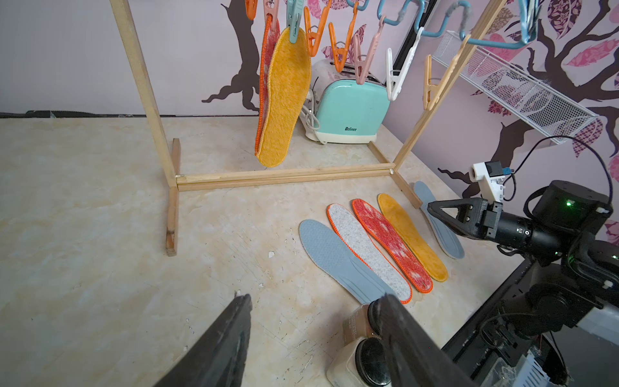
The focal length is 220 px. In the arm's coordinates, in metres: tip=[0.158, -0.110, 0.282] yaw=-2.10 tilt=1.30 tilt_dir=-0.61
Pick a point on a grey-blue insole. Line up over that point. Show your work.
Grey-blue insole: at (332, 255)
Going straight down, the gripper lands: below the picture
Gap right in the picture ~ 0.114 m
Gap up in the picture ~ 0.192 m
Picture right, in the arm's axes = (cos(yaw), sin(yaw)) = (cos(-2.10), sin(-2.10)) = (-0.505, -0.863)
Picture up, in the arm's axes = (-sin(yaw), cos(yaw)) = (0.863, -0.505)
Move = gap right * picture right + gap up * picture up = 0.114 * (-0.505, -0.863) + 0.192 * (0.863, -0.505) = (0.108, -0.195) m
New position = tip + move = (0.158, -0.110) + (0.108, -0.195) = (0.266, -0.305) m
Length of the move = sqrt(0.108**2 + (-0.195)**2) = 0.223 m
Lined up before the move (within 0.02 m)? 0.223 >= 0.02, so no
